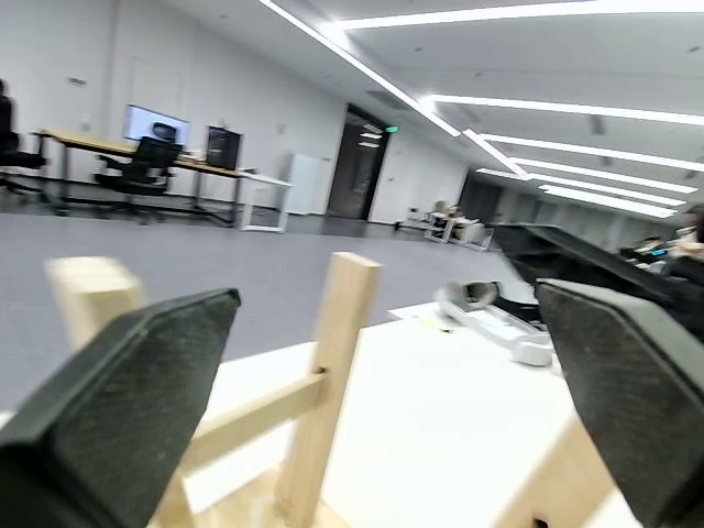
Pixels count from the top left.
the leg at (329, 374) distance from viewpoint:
9.0 in.
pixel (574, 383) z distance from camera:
3.2 in.
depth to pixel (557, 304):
3.4 in.
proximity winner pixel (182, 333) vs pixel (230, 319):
Pixel (182, 333).
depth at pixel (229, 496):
10.2 in.
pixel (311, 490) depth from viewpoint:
9.6 in.
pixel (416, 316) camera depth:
29.7 in.
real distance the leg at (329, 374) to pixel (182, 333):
6.6 in.
